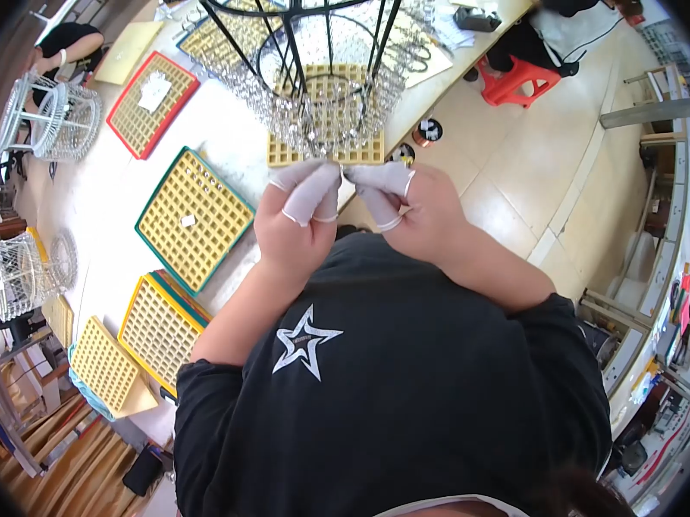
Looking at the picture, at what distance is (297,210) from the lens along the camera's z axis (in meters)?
0.181

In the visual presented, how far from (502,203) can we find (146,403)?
1903mm

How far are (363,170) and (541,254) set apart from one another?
1.688m

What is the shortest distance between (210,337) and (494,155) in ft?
5.158

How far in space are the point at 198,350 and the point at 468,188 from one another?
55.37 inches

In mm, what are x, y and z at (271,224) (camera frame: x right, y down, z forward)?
(-55, -26, 192)

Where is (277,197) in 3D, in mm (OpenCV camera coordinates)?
(-51, -46, 192)

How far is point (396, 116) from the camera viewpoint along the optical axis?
537mm

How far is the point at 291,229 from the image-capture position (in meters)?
0.188

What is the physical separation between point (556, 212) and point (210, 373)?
6.409 feet

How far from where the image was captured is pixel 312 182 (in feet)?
0.599

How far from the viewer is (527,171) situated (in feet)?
4.180

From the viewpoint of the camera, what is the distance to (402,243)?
8.43 inches

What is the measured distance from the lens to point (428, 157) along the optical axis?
4.261 feet

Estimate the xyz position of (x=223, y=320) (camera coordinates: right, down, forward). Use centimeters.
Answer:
(-13.7, 7.0, 27.3)

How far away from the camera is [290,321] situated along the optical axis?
9.49 inches

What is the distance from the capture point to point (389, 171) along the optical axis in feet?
0.603

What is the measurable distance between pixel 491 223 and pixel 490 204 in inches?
4.20
